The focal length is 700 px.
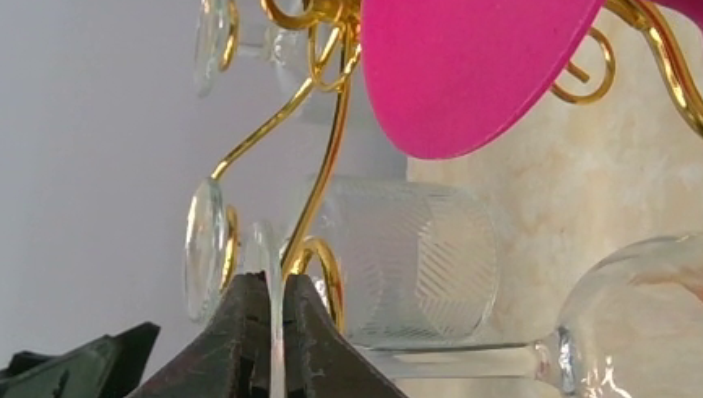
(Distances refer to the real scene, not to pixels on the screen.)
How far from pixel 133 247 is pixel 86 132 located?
15.1cm

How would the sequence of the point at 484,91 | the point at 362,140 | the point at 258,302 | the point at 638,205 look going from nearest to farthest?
the point at 484,91
the point at 258,302
the point at 638,205
the point at 362,140

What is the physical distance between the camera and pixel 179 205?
85.8 cm

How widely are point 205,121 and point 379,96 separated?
0.783 metres

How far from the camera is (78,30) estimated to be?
0.836 m

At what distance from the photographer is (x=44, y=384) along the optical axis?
431 millimetres

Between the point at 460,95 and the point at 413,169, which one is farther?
the point at 413,169

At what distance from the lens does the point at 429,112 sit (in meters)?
0.111

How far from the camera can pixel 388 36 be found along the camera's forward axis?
0.422ft

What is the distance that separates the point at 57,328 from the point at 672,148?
0.656 m

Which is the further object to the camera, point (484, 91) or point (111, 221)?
point (111, 221)

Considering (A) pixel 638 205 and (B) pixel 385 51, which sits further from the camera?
(A) pixel 638 205

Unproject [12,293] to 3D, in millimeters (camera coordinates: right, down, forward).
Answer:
(-388, 107, 773)

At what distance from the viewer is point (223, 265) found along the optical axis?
25.7 cm

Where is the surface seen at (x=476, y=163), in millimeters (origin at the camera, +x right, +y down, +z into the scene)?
(131, -38, 758)

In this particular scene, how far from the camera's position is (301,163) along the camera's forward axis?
926 millimetres

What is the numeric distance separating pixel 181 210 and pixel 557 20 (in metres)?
0.807

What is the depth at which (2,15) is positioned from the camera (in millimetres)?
804

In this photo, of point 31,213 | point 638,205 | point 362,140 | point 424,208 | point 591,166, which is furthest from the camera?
point 362,140

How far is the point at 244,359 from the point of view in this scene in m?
0.095

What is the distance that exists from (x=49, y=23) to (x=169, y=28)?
0.146 meters

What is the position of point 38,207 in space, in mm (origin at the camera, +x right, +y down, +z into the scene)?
(-368, 9, 795)
